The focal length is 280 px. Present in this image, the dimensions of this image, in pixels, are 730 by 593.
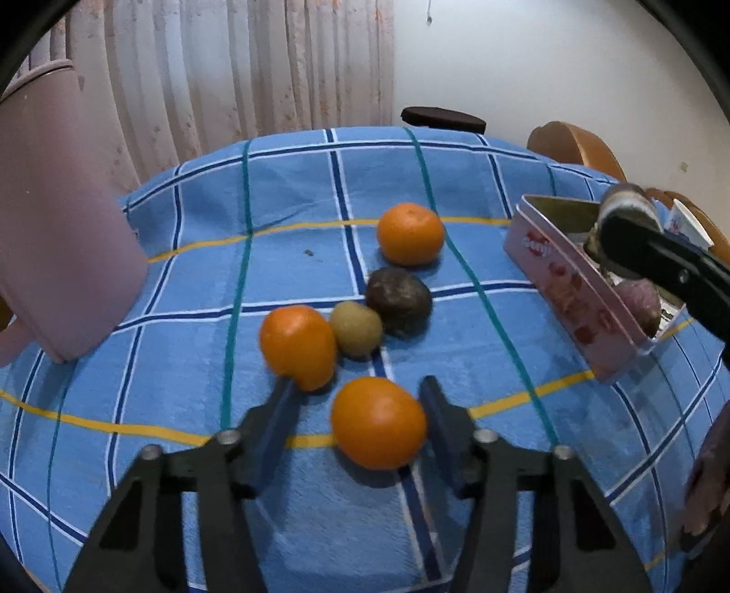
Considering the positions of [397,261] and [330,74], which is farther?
[330,74]

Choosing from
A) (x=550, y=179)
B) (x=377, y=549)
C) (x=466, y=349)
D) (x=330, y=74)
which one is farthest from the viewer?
(x=330, y=74)

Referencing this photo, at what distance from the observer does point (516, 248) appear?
0.630 ft

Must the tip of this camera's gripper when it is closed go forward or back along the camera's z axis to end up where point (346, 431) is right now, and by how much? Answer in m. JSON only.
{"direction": "back", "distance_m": 0.036}

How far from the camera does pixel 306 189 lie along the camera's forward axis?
0.707ft

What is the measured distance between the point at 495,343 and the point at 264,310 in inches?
5.43

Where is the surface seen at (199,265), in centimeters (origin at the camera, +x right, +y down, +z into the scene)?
(-12.2, -3.6, 19.1)

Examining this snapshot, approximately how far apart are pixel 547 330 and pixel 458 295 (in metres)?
0.067

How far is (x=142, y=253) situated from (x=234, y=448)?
0.225 metres

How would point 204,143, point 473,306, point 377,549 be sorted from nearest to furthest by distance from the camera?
point 377,549 < point 473,306 < point 204,143

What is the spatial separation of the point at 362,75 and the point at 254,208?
1.884m

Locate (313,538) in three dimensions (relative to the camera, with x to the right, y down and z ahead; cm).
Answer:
(-1.8, 9.2, 8.5)

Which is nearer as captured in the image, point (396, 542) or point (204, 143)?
point (396, 542)

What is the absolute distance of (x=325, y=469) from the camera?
0.107 m

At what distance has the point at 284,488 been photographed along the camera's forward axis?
0.099 metres

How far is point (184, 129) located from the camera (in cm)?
63.9

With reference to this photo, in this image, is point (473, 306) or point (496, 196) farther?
point (496, 196)

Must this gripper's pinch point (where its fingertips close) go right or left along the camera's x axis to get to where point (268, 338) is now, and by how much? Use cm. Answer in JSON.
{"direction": "left", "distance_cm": 3.8}

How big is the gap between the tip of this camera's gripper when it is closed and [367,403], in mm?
36

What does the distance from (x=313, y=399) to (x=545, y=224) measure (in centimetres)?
18.7

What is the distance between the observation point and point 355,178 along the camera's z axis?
219 mm

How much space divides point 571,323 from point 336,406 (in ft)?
0.534

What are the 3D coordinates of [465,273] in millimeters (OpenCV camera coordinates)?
(77, -27, 186)

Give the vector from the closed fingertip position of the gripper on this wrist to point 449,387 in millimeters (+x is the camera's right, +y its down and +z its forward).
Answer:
(47, 3, 1)

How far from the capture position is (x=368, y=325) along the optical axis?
0.433 feet

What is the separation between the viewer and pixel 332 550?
82mm

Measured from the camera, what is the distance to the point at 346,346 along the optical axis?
5.25 inches
